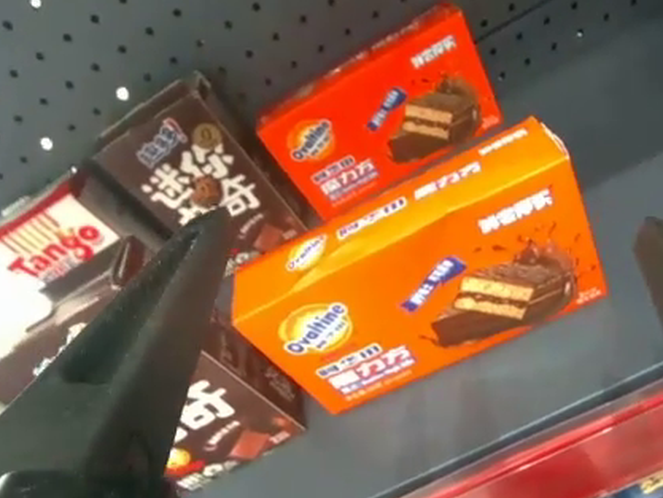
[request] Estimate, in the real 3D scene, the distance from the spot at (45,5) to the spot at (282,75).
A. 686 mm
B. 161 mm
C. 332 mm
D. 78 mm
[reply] B.
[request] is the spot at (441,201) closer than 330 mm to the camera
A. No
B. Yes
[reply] B.
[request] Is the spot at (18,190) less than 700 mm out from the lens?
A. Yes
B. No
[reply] A.
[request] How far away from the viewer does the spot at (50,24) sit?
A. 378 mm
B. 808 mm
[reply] A.
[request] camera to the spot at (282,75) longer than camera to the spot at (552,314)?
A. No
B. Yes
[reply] B.
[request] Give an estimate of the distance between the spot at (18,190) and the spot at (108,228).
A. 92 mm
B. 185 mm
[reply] A.
